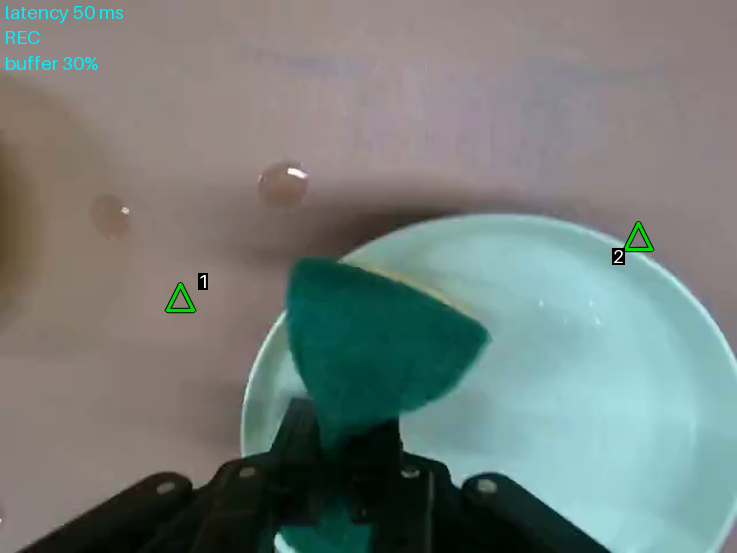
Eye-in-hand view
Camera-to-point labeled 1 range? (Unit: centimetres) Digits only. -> 18.1
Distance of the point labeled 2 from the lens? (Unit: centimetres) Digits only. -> 15.8
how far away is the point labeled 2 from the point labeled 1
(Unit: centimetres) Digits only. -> 17.6
